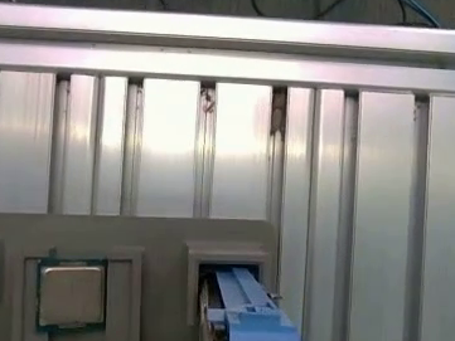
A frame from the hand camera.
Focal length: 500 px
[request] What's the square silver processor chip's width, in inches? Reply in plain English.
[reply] The square silver processor chip: about 1.3 in.
